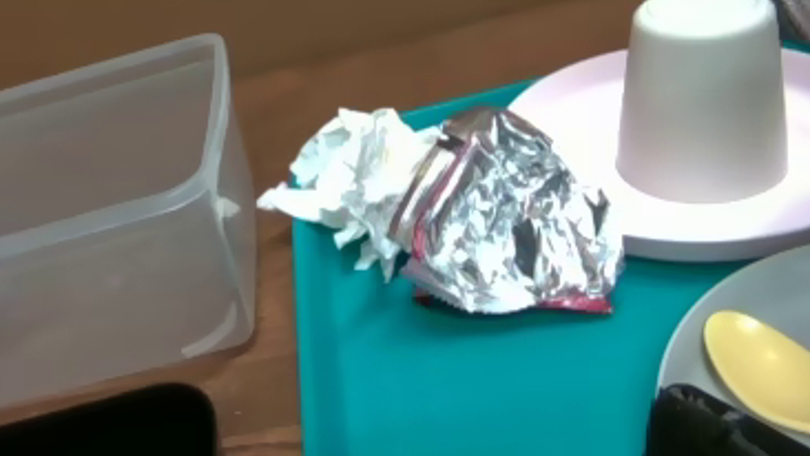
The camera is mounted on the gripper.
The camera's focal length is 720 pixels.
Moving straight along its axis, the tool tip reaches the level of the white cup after nine inches.
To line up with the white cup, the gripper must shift right.
